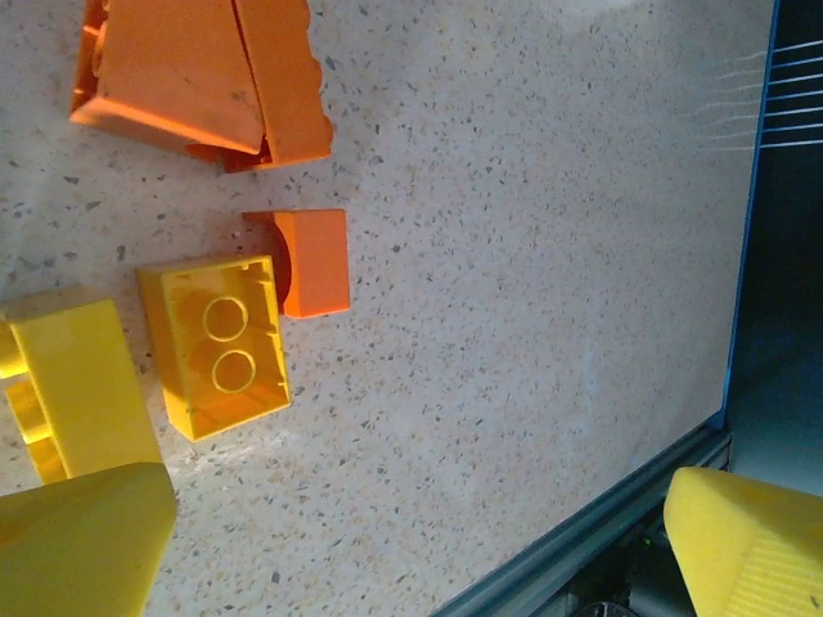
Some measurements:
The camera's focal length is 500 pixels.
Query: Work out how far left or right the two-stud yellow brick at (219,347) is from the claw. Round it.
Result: 6 centimeters to the left, more or less.
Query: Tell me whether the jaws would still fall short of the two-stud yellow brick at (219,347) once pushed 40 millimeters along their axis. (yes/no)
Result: Yes.
